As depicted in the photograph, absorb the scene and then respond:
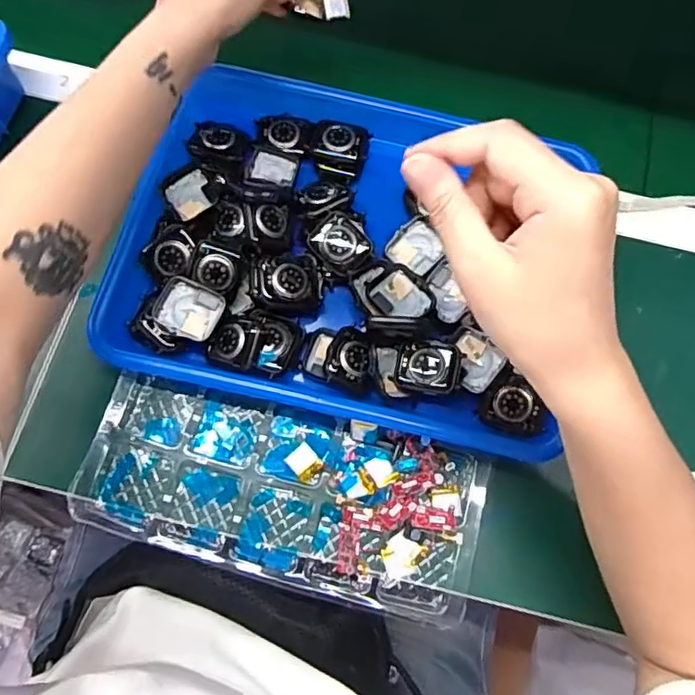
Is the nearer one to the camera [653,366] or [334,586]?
[334,586]

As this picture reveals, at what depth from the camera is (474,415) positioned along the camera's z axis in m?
0.387

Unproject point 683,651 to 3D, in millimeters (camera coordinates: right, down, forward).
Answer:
(174, 157, 295)

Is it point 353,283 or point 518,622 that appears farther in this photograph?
point 518,622

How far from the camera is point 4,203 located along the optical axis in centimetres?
29.1

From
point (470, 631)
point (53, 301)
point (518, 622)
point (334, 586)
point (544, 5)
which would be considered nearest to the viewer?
point (53, 301)

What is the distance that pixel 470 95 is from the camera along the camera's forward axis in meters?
0.562

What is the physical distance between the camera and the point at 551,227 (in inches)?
8.60

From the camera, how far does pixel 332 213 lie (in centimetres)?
40.3

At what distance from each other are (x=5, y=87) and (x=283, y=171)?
0.737ft

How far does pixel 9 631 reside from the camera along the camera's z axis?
2.680ft

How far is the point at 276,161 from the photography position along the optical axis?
0.433 metres

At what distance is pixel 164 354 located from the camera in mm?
382

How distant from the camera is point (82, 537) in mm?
570

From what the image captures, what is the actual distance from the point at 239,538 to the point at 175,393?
0.364ft

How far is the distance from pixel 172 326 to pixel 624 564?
0.300 metres

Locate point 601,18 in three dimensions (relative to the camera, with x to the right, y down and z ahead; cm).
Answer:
(40.6, -52.6, 91.3)

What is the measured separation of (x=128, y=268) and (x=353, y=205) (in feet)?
0.544

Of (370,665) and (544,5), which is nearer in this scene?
(370,665)

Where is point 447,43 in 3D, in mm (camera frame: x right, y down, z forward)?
(172, -519, 976)

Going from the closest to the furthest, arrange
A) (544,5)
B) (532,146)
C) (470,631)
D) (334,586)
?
(532,146) < (334,586) < (470,631) < (544,5)

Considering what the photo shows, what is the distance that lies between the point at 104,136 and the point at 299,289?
14.7 cm

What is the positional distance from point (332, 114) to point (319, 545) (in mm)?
331
